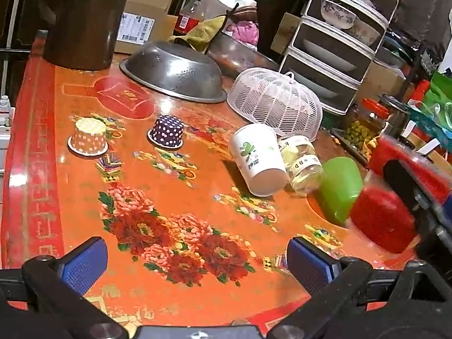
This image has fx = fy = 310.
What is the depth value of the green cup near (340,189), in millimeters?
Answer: Roughly 410 mm.
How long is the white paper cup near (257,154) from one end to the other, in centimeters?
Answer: That's around 10.1 cm.
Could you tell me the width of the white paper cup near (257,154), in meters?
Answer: About 0.059 m across.
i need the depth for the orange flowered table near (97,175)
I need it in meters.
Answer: Roughly 0.329 m from the viewpoint.
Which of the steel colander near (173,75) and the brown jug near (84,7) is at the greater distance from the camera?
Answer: Probably the steel colander.
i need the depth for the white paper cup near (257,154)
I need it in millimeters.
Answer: Roughly 387 mm.
